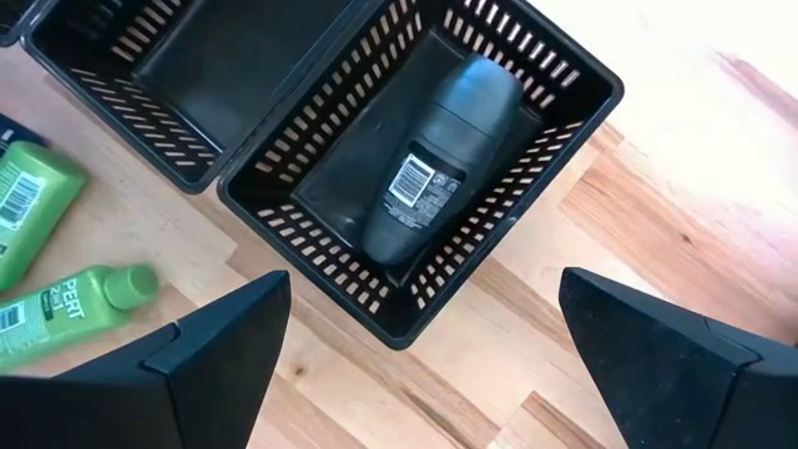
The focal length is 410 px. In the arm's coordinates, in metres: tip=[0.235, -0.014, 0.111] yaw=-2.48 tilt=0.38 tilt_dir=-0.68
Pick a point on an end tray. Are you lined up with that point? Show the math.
End tray: pixel (312, 198)
Spot straight below the gripper: (435, 263)
Offset right in the picture ≈ -0.071 m
Offset up in the picture ≈ 0.035 m
Picture right, in the arm's axes = (cos(yaw), sin(yaw)) = (cos(-2.48), sin(-2.48)) = (-0.789, -0.614)
Picture up, in the arm's axes = (-sin(yaw), cos(yaw)) = (0.614, -0.789)
Move = offset right × picture right + offset up × picture up = -0.071 × (-0.789, -0.614) + 0.035 × (0.614, -0.789) = (0.078, 0.016) m
Goal = tip + move = (0.235, -0.014) + (0.078, 0.016) = (0.313, 0.002) m
Distance to move = √(0.078² + 0.016²) = 0.080 m
Lined up (within 0.02 m)? 0.080 ≥ 0.02, so no
